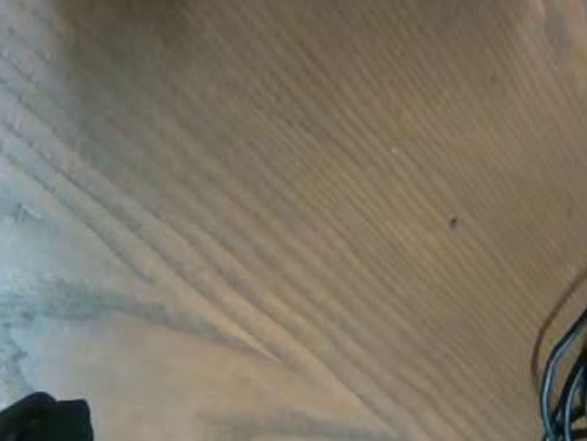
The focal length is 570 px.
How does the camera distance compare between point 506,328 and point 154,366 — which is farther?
point 506,328

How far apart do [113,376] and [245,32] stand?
133 mm

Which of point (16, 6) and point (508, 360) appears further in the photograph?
point (508, 360)

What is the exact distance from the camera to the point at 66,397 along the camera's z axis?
0.091m

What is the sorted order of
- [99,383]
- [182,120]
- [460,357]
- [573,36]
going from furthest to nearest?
[460,357] > [573,36] > [99,383] > [182,120]

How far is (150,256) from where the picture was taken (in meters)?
0.206

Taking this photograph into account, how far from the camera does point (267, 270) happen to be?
0.226 meters

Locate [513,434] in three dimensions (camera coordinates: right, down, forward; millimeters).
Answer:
(134, 130, 340)

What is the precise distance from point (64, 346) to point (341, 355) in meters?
0.115

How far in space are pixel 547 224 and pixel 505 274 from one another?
1.29 inches

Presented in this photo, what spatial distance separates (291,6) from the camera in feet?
0.620

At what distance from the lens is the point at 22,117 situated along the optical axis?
0.568 ft

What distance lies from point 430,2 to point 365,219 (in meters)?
0.088

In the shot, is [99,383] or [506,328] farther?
[506,328]

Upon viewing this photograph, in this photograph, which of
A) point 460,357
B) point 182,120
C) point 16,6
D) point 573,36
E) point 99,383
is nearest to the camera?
point 16,6

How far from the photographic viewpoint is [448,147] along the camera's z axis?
0.237m

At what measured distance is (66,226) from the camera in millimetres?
191

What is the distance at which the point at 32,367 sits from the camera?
206 millimetres

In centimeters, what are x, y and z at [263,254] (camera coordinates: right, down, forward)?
(-1.1, 1.3, 22.3)

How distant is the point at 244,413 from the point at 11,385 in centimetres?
9.2

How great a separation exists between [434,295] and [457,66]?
0.107 metres

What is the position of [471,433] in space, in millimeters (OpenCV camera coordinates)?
(102, 121, 322)

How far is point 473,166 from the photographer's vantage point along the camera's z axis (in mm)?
246
